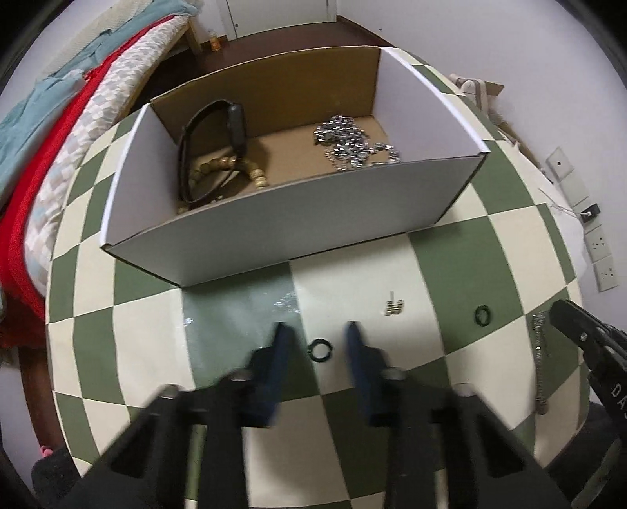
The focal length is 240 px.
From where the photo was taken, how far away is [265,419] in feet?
0.223

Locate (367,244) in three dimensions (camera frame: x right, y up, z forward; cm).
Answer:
(3.2, 1.3, 14.4)

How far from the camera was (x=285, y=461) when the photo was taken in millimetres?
106

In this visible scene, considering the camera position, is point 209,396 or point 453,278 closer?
point 209,396

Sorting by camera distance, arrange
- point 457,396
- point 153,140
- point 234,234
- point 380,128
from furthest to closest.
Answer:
point 380,128 → point 153,140 → point 234,234 → point 457,396

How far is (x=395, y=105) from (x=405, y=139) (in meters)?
0.028

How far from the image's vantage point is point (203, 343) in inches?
5.13

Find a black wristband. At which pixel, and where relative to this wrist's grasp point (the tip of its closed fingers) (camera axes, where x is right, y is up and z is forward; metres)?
[213,149], offset (-0.086, 0.134, 0.044)

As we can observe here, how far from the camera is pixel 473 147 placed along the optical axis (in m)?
0.083

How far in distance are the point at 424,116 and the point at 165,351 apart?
0.721 ft

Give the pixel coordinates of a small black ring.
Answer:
[320,347]

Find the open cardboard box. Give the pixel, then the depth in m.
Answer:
[274,219], 0.096 m

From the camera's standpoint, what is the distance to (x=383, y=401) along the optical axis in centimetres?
6.9

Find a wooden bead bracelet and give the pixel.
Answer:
(223, 168)

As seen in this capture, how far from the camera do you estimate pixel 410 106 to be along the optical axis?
0.121 metres

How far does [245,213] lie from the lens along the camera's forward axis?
0.086 meters

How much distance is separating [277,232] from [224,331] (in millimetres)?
70

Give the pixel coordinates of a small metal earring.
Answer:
(394, 306)

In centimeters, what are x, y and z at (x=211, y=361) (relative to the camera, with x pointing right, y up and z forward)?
(-6.2, -5.8, 12.7)

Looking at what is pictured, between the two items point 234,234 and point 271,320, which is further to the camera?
point 271,320

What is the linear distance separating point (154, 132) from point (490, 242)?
25.3cm

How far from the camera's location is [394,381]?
0.076 m
